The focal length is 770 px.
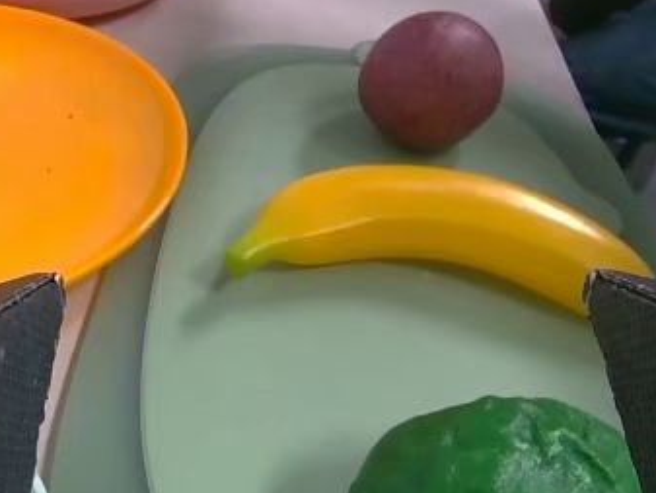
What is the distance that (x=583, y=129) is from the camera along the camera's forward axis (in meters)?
0.397

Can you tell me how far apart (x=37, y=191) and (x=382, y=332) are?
13.5 centimetres

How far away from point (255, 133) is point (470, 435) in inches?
7.47

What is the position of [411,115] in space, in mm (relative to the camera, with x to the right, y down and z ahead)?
(34, -54, 322)

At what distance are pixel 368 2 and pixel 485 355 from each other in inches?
10.83

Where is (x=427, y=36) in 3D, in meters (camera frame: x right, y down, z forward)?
(0.040, -0.086, 0.316)

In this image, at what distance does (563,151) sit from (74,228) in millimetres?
233

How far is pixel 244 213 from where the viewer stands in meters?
0.289

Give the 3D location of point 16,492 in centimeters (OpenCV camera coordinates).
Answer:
(-3.4, 2.7, 8.2)

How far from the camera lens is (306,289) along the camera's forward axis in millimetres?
267

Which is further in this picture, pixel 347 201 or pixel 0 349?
pixel 347 201

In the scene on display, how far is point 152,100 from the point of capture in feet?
1.028

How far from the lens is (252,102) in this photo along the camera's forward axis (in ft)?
1.142

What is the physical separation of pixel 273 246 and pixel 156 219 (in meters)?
0.040

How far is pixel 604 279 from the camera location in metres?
0.104

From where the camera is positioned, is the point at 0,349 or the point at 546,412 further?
the point at 546,412

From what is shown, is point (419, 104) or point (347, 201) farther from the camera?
point (419, 104)

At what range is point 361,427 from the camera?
229mm

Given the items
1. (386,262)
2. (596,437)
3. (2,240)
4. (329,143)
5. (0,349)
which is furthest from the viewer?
(329,143)

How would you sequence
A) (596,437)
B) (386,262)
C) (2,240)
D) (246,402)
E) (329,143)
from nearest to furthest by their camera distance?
(596,437) < (246,402) < (2,240) < (386,262) < (329,143)

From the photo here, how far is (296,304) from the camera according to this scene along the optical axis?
10.25 inches

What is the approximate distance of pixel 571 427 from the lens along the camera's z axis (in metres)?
0.180

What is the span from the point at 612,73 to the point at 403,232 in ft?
2.088
